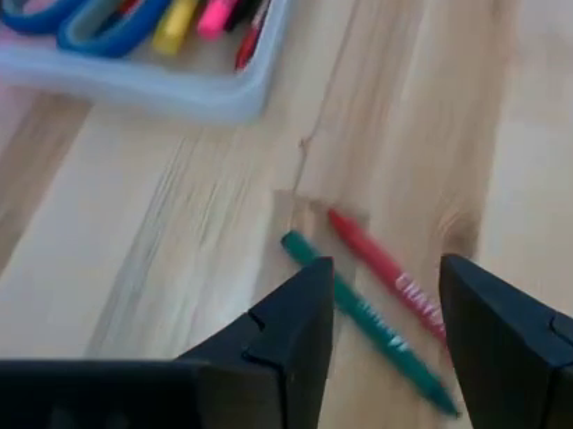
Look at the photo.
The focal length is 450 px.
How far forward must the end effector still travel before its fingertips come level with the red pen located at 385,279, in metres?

Projected onto the approach axis, the distance from the fingertips to the red pen located at 385,279 comes to 0.054 metres.

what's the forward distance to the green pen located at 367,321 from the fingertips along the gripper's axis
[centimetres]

The approach depth from the fingertips to the green pen located at 367,321 is about 4.4 centimetres.

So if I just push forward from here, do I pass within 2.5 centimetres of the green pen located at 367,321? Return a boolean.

False

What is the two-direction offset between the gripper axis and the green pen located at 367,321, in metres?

The alignment correction needed for the green pen located at 367,321 in the end effector's frame is 0.003 metres left and 0.043 metres down.

